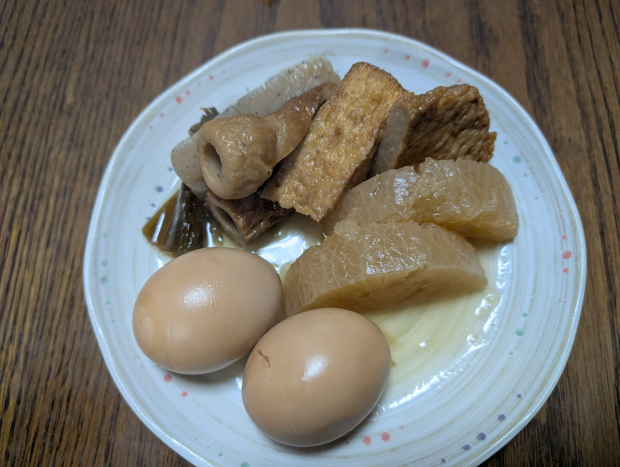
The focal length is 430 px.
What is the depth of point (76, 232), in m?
0.212
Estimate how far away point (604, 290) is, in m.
0.188
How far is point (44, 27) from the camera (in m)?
0.248
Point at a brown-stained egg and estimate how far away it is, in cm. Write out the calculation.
Location: (316, 376)
Opposite edges: (251, 418), (380, 332)
Size in pixels = √((380 − 251)² + (418 − 332)²) = 155 px
Physical size ≈ 5.2 cm
Depth = focal length × physical size / size in pixels = 430 × 5.2 / 155 = 14.4 cm
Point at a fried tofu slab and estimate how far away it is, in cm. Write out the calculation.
Location: (337, 144)
Opposite edges: (292, 207), (386, 72)
Size in pixels = √((386 − 292)² + (207 − 72)²) = 165 px
Physical size ≈ 6.7 cm
Depth = focal length × physical size / size in pixels = 430 × 6.7 / 165 = 17.5 cm
